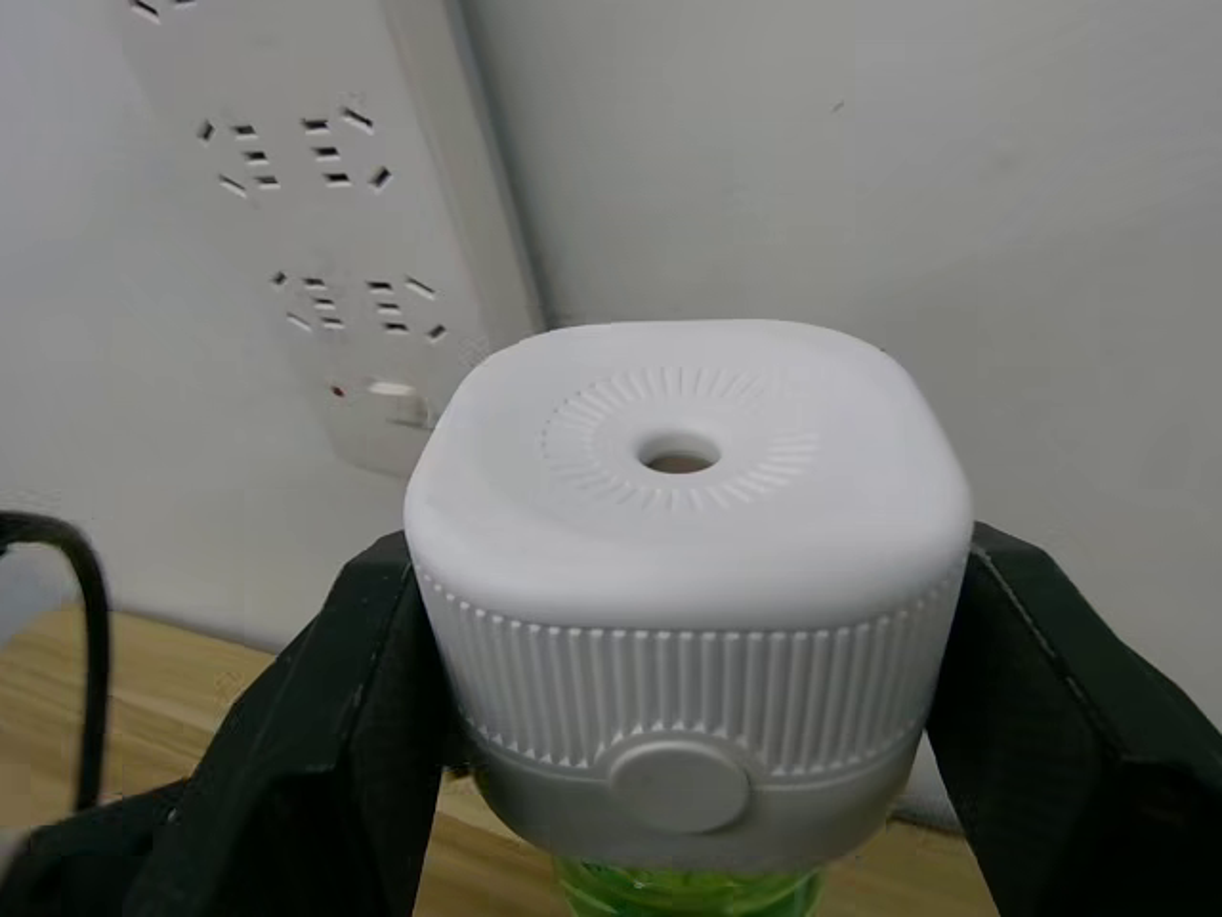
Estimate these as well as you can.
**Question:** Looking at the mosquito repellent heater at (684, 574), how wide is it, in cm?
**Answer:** It's about 5.0 cm across.

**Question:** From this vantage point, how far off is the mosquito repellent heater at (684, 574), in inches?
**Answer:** That's 2.4 in.

